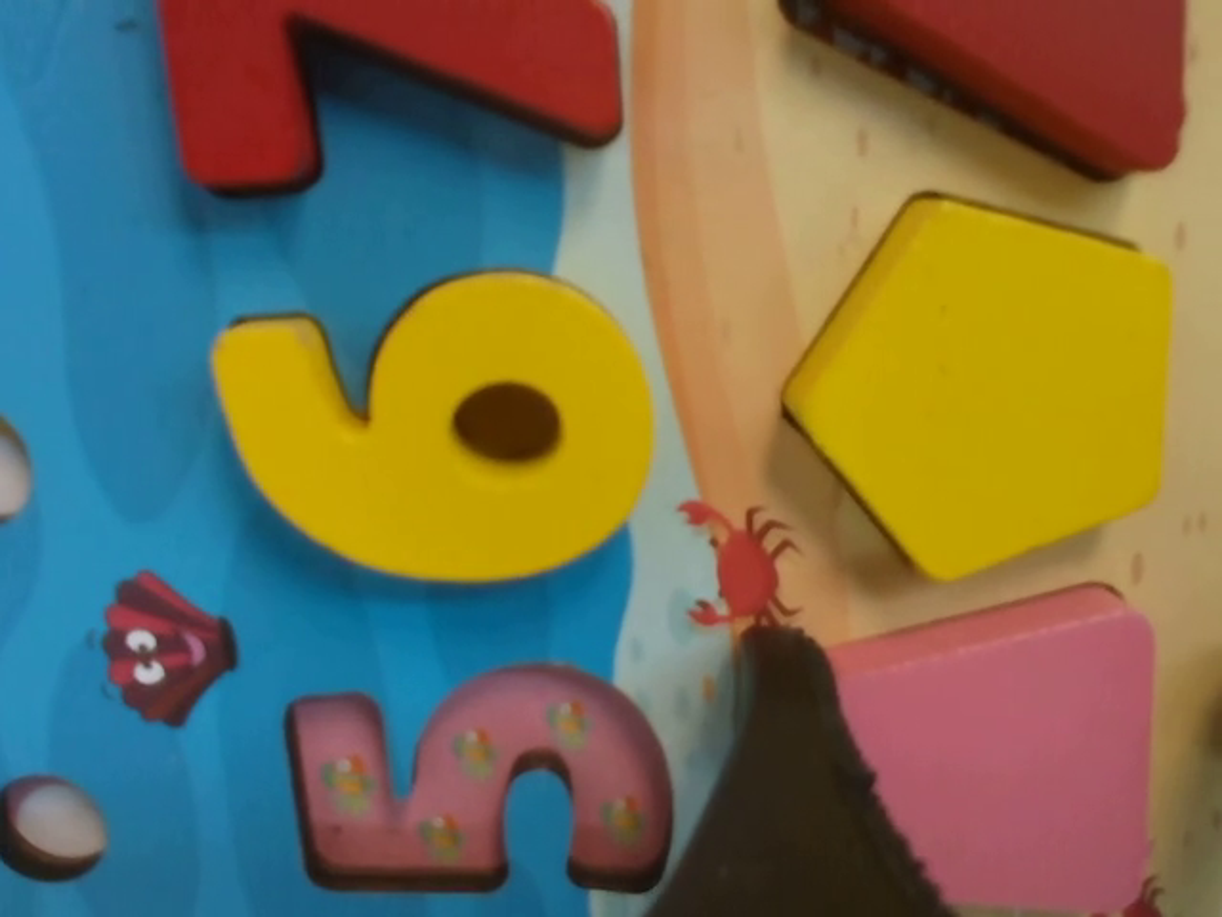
> How far should the jaws open to grab the yellow pentagon at 993,383 in cm?
Maybe 3.5 centimetres.
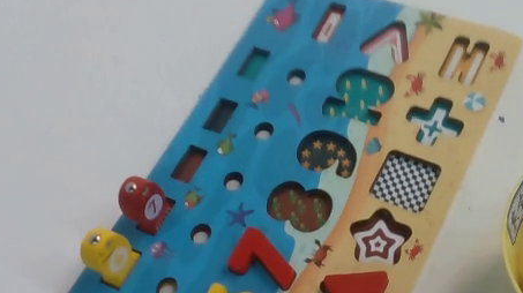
> How far should the jaws open to grab the yellow fish at 111,254 in cm?
Maybe 2.4 centimetres.
